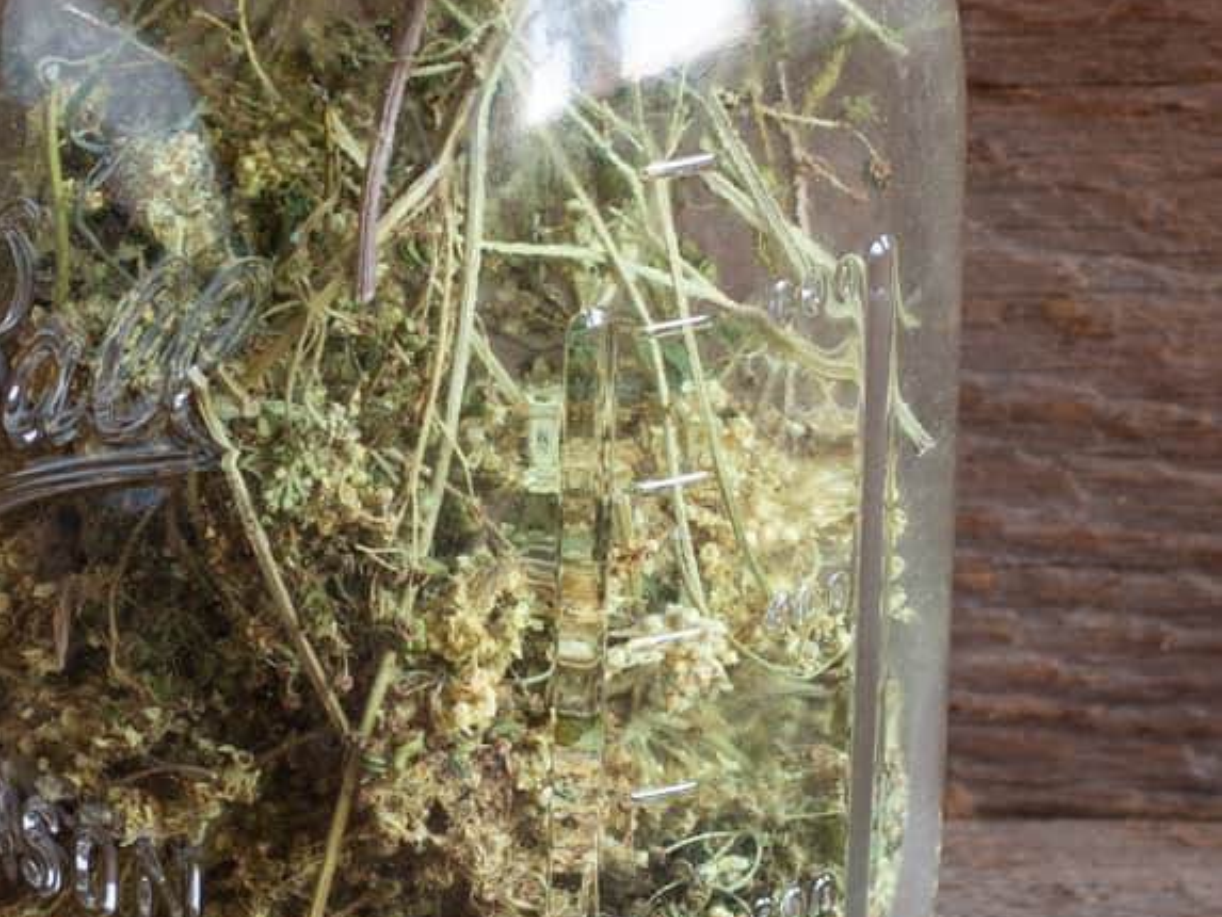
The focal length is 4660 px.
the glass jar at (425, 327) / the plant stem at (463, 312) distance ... 0.004 m
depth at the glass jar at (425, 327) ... 0.426 m
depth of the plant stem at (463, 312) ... 0.426 m
